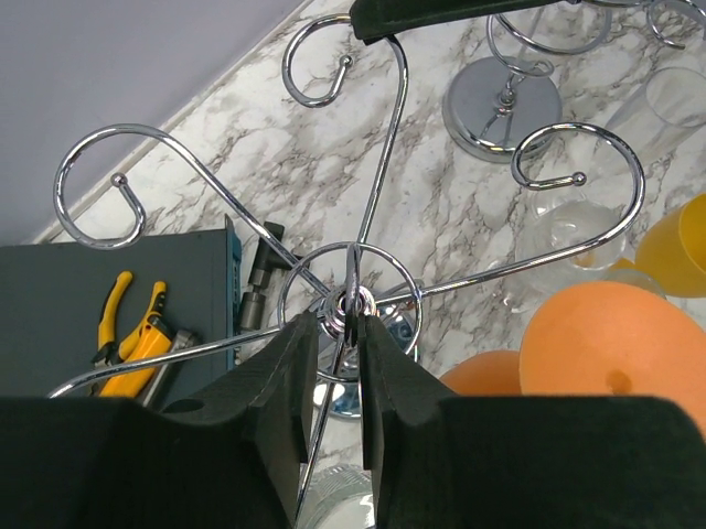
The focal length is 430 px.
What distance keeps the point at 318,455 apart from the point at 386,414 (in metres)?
0.429

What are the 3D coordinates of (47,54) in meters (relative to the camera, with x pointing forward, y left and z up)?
(0.407, 0.293, 0.205)

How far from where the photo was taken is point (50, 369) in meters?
0.437

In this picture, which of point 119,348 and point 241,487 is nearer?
point 241,487

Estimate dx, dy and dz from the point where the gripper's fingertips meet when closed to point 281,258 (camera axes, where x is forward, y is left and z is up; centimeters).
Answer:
(34.4, 7.8, 3.2)

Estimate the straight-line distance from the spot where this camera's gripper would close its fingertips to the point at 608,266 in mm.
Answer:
264

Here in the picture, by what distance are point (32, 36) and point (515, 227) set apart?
52.6 centimetres

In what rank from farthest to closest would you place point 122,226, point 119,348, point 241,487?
point 122,226 > point 119,348 > point 241,487

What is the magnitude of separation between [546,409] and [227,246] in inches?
18.37

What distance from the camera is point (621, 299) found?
0.156 metres

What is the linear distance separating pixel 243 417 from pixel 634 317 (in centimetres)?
14.5

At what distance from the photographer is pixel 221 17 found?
0.527 m

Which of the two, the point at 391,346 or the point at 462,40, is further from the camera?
the point at 462,40

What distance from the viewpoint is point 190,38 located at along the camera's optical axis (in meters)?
0.514

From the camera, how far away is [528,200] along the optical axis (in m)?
0.526

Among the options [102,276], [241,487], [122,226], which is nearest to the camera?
[241,487]

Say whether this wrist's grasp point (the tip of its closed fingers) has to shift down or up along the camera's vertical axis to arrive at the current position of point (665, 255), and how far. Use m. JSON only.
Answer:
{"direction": "up", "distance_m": 0.031}

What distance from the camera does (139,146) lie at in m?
0.553

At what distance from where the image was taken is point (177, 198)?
0.533m

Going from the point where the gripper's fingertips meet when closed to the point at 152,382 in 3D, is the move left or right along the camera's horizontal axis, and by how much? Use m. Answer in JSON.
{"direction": "left", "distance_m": 0.189}

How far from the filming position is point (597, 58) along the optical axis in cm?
57.5

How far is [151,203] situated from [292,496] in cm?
50.6

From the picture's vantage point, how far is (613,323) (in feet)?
0.498

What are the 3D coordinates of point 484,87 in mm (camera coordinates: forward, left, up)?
(543, -162, 230)

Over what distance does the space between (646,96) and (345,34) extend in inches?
15.92

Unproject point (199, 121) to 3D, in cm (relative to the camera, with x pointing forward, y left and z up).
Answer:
(56.0, 20.5, 19.3)
